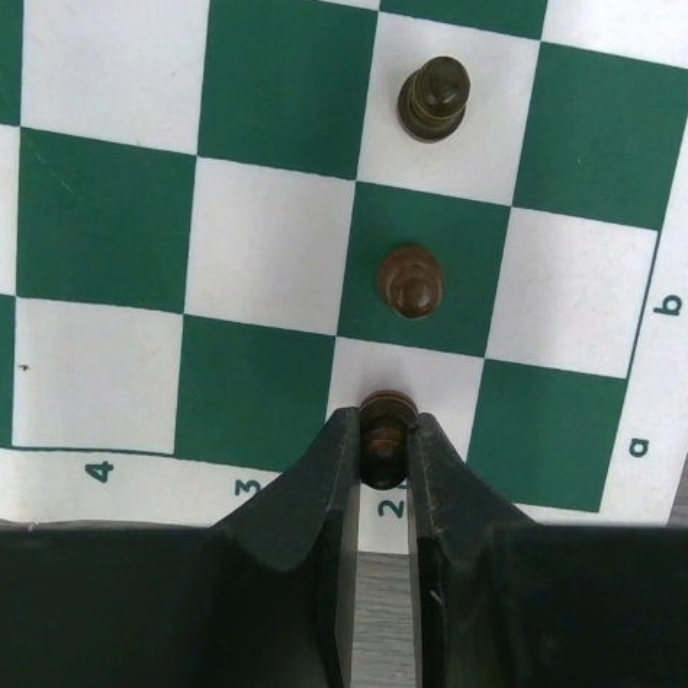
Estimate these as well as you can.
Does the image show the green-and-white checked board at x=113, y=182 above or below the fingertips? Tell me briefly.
In the image, the green-and-white checked board at x=113, y=182 is above the fingertips.

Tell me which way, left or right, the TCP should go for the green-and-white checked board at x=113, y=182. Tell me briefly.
Left for the green-and-white checked board.

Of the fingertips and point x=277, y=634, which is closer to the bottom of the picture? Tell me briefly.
Point x=277, y=634 is closer to the bottom edge than the fingertips.

